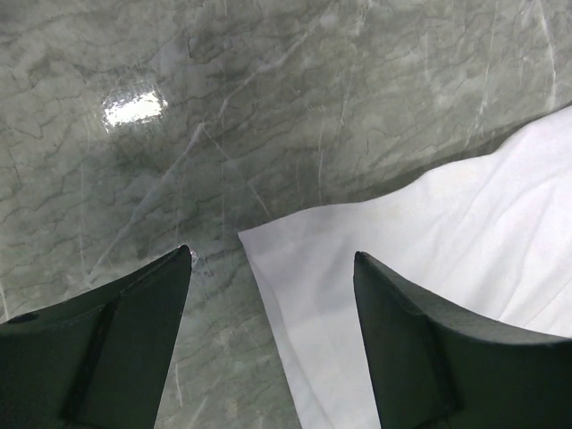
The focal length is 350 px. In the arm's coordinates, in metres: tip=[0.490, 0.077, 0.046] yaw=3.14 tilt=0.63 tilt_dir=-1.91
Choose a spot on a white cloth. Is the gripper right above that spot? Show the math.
White cloth: at (477, 231)
Going straight down, the gripper lands at: (260, 237)
Offset right in the image ≈ 0.132 m
Offset up in the image ≈ -0.008 m
Image right, in the arm's axes = (cos(yaw), sin(yaw)) = (cos(3.14), sin(3.14)) = (-1.000, 0.002)
Image up, in the arm's axes = (-sin(yaw), cos(yaw)) = (-0.002, -1.000)
Move = offset right × image right + offset up × image up = 0.132 × (-1.000, 0.002) + (-0.008) × (-0.002, -1.000) = (-0.132, 0.008) m
Target = tip + move = (0.490, 0.077) + (-0.132, 0.008) = (0.358, 0.085) m
Length of the move = √((-0.132)² + 0.008²) = 0.132 m
Lined up (within 0.02 m)? 0.132 ≥ 0.02, so no
